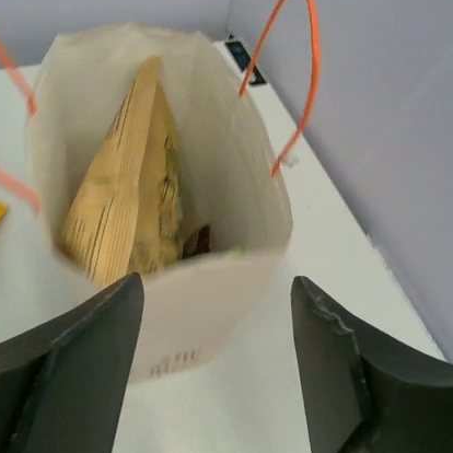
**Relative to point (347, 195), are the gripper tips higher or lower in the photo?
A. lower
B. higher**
A

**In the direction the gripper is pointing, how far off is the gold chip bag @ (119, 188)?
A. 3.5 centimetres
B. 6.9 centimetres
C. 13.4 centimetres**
C

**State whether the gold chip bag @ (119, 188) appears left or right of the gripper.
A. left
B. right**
A

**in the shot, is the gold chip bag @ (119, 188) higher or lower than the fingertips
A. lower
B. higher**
B

